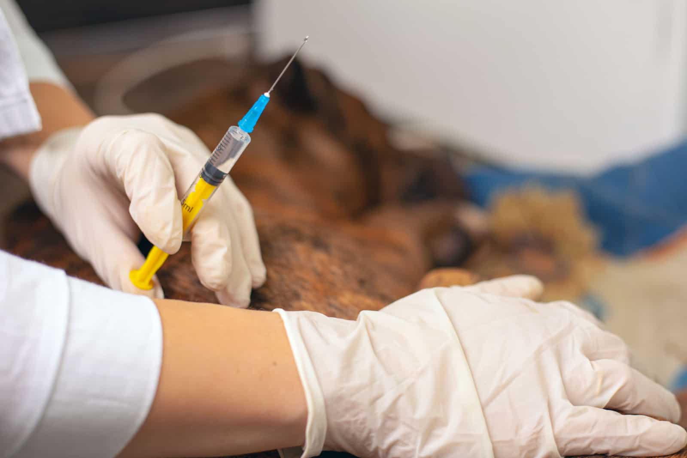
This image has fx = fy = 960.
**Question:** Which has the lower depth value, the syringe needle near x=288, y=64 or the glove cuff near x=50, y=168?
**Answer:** syringe needle

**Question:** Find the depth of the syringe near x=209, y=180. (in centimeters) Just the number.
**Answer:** 44.0

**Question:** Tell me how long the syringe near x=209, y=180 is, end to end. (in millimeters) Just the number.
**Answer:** 138

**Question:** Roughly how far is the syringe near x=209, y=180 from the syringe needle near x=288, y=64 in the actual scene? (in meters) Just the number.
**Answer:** 0.066

